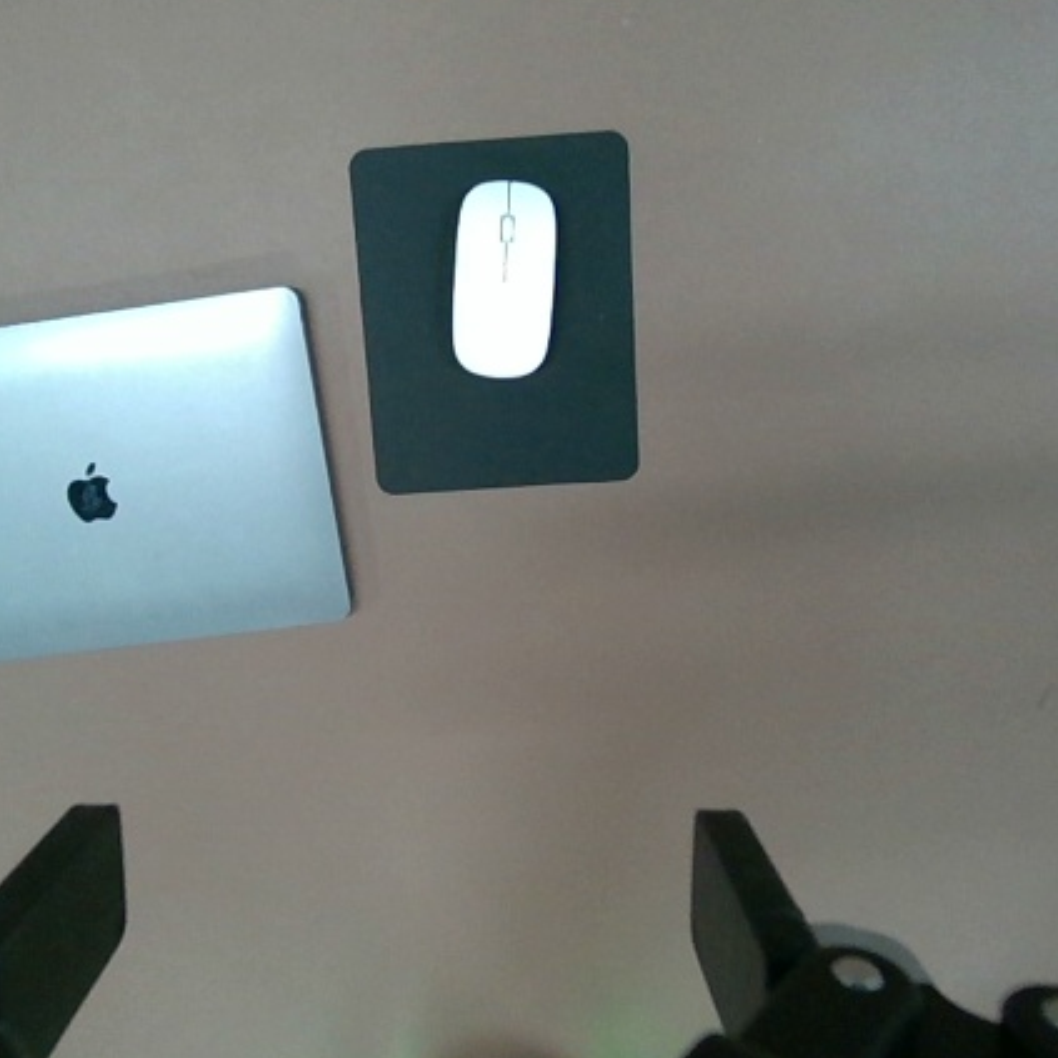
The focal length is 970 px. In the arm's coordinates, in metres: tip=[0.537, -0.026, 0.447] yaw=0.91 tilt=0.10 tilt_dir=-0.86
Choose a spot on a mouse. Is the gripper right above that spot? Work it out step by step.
Mouse: at (506, 278)
Where the gripper would land: (465, 459)
Offset right in the picture ≈ 0.026 m
Offset up in the picture ≈ 0.110 m
Picture right, in the arm's axes = (cos(yaw), sin(yaw)) = (cos(0.91), sin(0.91)) = (0.614, 0.790)
Picture up, in the arm's axes = (-sin(yaw), cos(yaw)) = (-0.790, 0.614)
Move = offset right * picture right + offset up * picture up = 0.026 * (0.614, 0.790) + 0.110 * (-0.790, 0.614) = (-0.071, 0.088) m
Goal = tip + move = (0.537, -0.026) + (-0.071, 0.088) = (0.466, 0.062) m
Length of the move = sqrt((-0.071)^2 + 0.088^2) = 0.113 m
Lined up (within 0.02 m)? 0.113 >= 0.02, so no
